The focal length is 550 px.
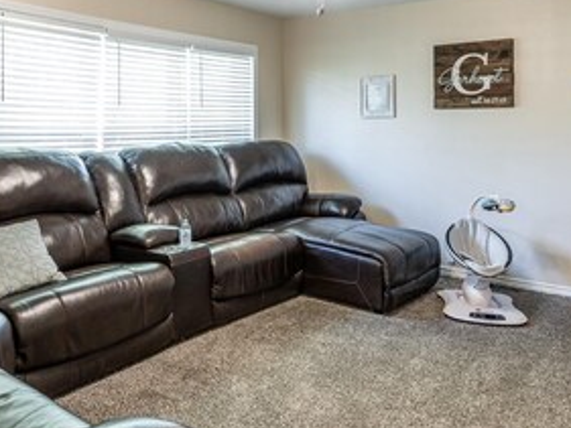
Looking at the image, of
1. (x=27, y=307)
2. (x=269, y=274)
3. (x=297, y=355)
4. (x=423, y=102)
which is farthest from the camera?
(x=423, y=102)

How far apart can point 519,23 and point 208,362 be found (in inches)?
137

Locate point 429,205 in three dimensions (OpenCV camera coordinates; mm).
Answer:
(1234, -87, 4915)

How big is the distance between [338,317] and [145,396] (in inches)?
60.0

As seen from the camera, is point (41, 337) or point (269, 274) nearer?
point (41, 337)

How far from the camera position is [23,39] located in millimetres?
3407

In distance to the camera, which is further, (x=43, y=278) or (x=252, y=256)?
(x=252, y=256)

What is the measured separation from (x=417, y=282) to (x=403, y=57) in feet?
6.69

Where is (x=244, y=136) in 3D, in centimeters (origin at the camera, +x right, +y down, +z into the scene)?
(-42, -78, 538)

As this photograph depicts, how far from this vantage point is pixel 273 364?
300cm

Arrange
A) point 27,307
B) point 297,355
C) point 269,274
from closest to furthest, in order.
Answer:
point 27,307, point 297,355, point 269,274

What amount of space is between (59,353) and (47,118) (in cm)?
185

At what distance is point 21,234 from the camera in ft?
9.13

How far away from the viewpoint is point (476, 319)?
372cm

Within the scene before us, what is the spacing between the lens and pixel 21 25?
133 inches

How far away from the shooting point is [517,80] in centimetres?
439

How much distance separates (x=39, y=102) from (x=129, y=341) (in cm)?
181

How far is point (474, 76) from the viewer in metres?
4.54

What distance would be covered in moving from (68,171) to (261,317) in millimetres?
1568

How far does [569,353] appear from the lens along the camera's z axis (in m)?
3.25

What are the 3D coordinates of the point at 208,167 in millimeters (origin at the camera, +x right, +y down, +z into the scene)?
(-629, -379, 4298)

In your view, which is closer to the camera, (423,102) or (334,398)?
(334,398)

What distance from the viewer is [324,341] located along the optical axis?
3.32 meters
